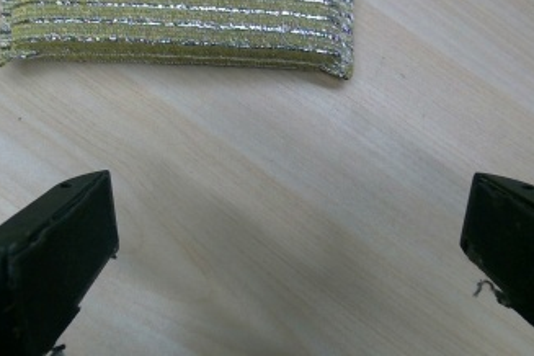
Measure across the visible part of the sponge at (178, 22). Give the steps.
Actual size ≈ 13.4 cm
Opposite edges: (0, 22), (353, 22)
Size in pixels = 353 - 0 = 353 px
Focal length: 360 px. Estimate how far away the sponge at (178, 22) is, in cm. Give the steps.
Depth = focal length × actual size / size in pixels = 360 × 13.4 / 353 = 13.7 cm
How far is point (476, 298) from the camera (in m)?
0.131
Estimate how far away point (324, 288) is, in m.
0.129
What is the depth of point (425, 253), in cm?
13.2
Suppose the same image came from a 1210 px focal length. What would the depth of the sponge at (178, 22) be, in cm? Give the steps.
Depth = focal length × actual size / size in pixels = 1210 × 13.4 / 353 = 45.9 cm
